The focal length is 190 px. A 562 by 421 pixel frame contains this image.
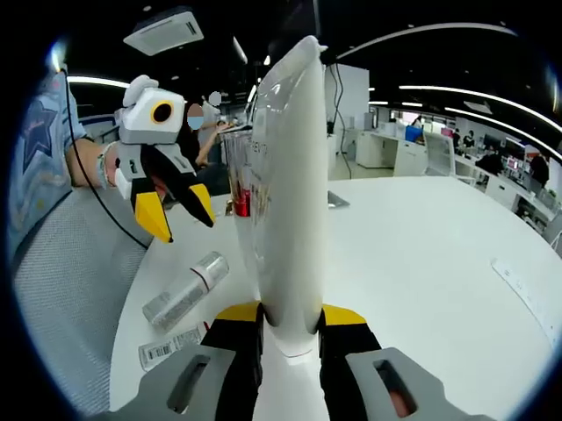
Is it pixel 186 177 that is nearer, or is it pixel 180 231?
pixel 186 177

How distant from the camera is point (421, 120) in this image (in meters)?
3.36

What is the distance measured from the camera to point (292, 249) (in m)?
0.07

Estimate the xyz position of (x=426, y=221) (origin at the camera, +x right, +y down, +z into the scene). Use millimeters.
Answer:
(283, 4, 319)

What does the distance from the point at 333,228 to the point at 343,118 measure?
3.94m

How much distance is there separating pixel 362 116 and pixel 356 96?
0.50 metres

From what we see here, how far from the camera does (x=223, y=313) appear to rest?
0.09 meters

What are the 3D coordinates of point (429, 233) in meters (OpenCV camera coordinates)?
(0.259, 0.027, 0.281)

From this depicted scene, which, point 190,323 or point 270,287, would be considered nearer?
point 270,287

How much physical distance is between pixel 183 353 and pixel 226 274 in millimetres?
178

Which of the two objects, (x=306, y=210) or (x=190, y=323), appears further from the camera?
(x=190, y=323)

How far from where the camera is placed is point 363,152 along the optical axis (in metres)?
3.08

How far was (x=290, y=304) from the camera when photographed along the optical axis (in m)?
0.08

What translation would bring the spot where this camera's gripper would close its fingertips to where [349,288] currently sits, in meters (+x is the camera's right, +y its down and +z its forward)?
(0.054, 0.025, 0.069)

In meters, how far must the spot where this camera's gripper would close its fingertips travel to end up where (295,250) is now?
0.08

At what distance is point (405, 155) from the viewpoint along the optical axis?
2.23 m

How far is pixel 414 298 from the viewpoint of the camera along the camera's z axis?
17.2 cm

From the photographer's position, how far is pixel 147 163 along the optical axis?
0.16 meters

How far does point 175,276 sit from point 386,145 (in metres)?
3.63

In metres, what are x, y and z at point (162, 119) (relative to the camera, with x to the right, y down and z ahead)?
(-0.142, -0.110, 0.145)

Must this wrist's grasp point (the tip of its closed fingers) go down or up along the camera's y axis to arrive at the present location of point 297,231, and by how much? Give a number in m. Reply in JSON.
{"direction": "up", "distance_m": 0.051}

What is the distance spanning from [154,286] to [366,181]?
1.849 ft

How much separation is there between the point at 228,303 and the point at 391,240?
255 mm

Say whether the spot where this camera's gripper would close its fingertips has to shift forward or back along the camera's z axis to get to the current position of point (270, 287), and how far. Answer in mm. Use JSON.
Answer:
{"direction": "back", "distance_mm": 47}

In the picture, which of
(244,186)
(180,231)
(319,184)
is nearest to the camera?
(319,184)

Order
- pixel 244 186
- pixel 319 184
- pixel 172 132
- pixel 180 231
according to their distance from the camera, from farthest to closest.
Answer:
pixel 180 231
pixel 172 132
pixel 244 186
pixel 319 184

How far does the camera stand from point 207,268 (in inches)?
7.70
